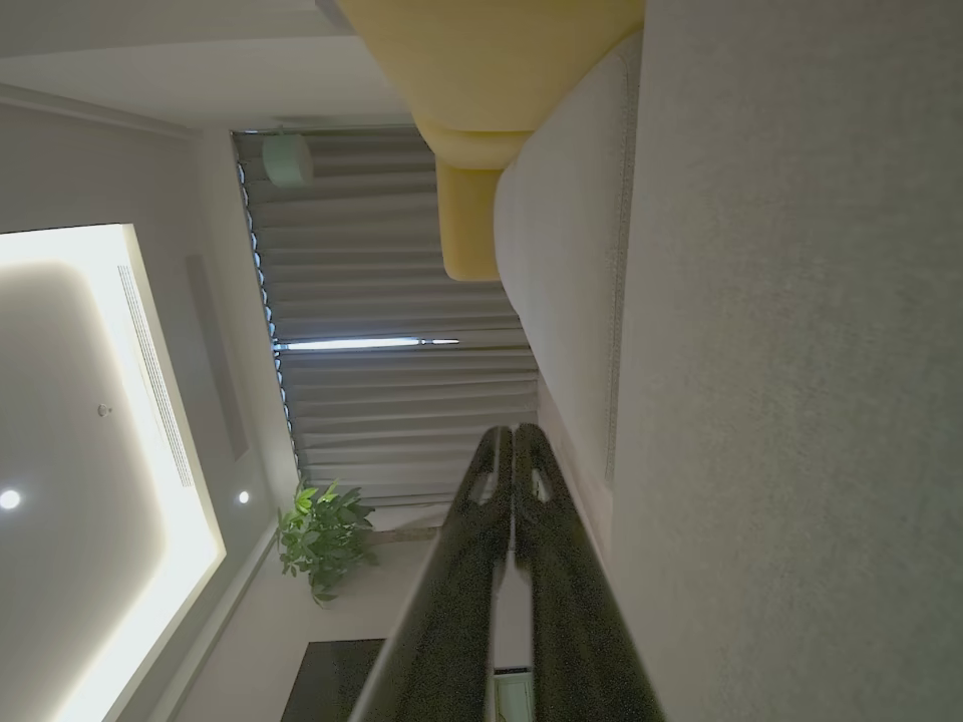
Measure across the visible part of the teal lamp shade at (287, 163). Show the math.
Physical size ≈ 28.9 cm
Edge pixels: (284, 135), (290, 187)
Apparent size = sqrt((290 - 284)^2 + (187 - 135)^2) = 52 px
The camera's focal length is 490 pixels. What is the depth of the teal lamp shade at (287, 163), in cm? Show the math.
Distance from the camera = focal length * physical size / apparent size = 490 * 28.9 / 52 = 272.3 cm
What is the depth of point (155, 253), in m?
2.868
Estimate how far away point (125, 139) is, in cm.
262.3
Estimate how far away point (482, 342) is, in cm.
387.2
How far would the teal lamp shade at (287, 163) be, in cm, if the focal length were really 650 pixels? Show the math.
Distance from the camera = focal length * physical size / apparent size = 650 * 28.9 / 52 = 361.2 cm
